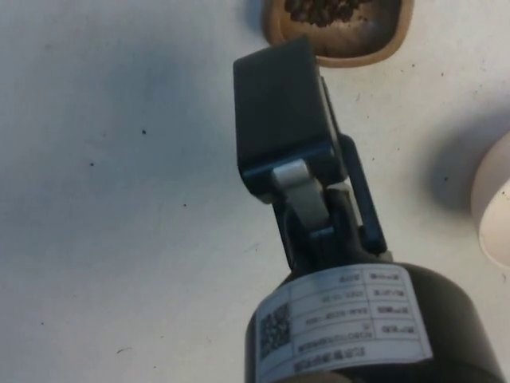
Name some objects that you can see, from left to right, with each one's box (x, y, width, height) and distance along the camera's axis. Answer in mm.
- brown wooden bowl: [262, 0, 152, 68]; 265 mm
- white cup: [471, 133, 39, 134]; 291 mm

